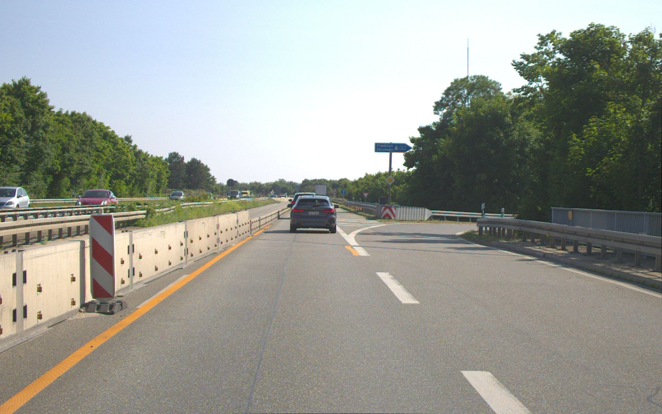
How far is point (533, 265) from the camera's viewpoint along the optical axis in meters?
24.5

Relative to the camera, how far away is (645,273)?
68.5ft

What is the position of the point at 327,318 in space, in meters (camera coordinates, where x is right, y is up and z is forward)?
(-0.01, -1.36, 13.93)

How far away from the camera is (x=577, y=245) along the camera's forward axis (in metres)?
29.1

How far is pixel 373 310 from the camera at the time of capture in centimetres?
1509

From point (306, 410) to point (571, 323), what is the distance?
20.7ft

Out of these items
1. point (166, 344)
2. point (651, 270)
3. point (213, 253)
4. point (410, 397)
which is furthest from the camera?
point (213, 253)

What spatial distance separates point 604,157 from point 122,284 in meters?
26.6

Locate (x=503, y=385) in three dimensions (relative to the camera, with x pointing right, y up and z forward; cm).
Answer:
(138, -143, 930)

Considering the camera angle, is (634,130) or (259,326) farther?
(634,130)

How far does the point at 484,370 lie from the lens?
10.2m

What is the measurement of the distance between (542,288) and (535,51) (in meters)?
35.4

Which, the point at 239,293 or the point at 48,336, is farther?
the point at 239,293

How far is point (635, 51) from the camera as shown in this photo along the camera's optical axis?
42014 mm

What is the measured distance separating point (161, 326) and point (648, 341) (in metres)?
5.19

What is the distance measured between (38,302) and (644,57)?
27.1m

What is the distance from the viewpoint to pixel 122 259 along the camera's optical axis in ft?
46.9

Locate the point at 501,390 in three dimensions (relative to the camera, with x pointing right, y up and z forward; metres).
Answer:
(1.33, -1.43, 9.09)

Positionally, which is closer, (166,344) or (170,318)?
(166,344)

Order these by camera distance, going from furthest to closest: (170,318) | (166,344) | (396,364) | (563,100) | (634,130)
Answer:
(563,100) → (634,130) → (170,318) → (166,344) → (396,364)

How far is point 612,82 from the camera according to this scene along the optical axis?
36.7 m

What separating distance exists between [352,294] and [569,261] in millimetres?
9364

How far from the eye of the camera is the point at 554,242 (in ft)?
104
